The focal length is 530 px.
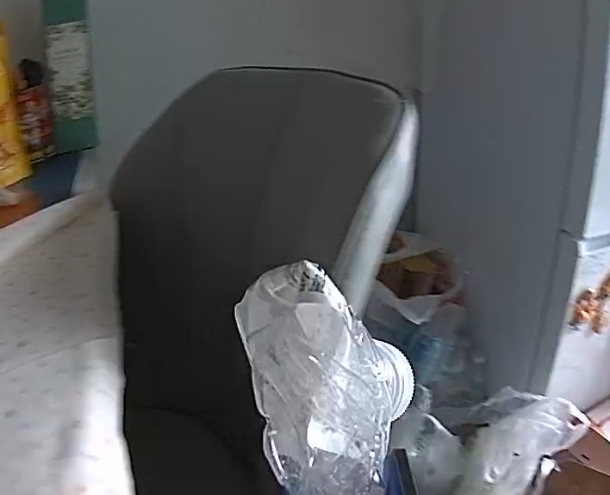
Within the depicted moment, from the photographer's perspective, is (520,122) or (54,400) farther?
(520,122)

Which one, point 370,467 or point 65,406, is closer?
point 370,467

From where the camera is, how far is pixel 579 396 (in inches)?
42.18

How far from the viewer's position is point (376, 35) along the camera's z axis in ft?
3.762

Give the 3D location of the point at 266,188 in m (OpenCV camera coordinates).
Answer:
(-0.041, -0.064, 0.561)

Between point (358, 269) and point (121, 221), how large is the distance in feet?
1.382

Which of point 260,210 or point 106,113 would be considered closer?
point 260,210

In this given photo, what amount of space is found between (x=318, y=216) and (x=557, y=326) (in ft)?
2.384

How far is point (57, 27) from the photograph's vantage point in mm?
872

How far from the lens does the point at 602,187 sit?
814mm

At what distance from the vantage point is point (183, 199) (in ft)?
2.109

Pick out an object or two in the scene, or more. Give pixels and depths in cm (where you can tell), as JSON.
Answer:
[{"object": "plastic bag", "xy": [493, 438], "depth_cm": 92.6}, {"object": "fridge", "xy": [579, 85], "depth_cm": 77.8}, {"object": "crushed clear plastic bottle", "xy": [329, 395]}]

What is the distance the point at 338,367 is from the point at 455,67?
110.2 cm

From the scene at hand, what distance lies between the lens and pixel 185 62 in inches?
41.59

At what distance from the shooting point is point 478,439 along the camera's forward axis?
0.951 meters

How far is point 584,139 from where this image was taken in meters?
0.799

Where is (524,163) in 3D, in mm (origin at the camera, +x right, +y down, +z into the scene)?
(416, -173, 951)

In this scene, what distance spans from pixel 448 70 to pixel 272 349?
1.119 m
